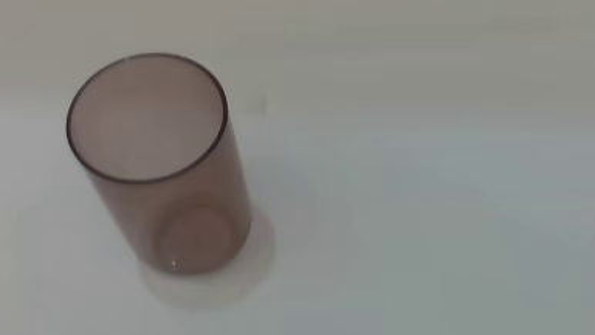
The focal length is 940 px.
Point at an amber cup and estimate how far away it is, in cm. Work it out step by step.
Location: (151, 135)
Endpoints: (113, 63), (232, 258)
Apparent size = √((232 − 113)² + (258 − 63)²) = 228 px
Real size ≈ 11.1 cm
Distance = focal length × real size / apparent size = 940 × 11.1 / 228 = 45.8 cm
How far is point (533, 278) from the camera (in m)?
0.486
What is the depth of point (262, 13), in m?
0.582
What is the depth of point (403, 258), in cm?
49.4
